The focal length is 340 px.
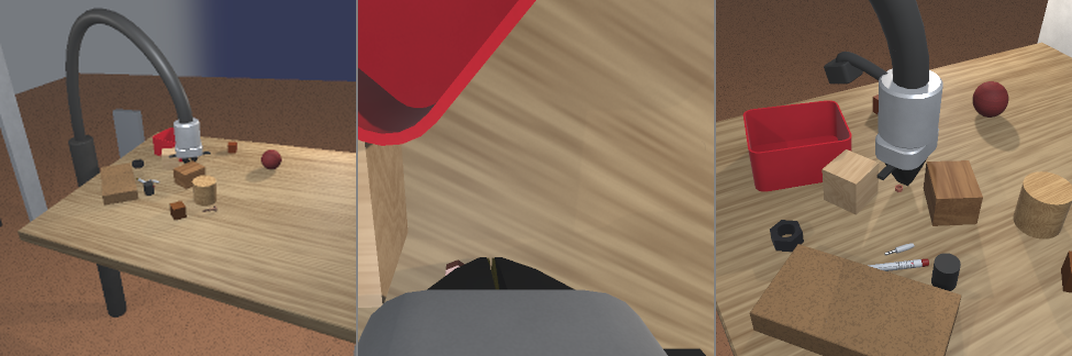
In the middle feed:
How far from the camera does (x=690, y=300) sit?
0.17 metres

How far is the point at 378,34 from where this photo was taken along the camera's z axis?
0.354 feet

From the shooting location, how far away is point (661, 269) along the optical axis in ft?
0.54

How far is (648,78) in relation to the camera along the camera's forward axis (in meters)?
0.14

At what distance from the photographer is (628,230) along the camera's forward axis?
155 mm
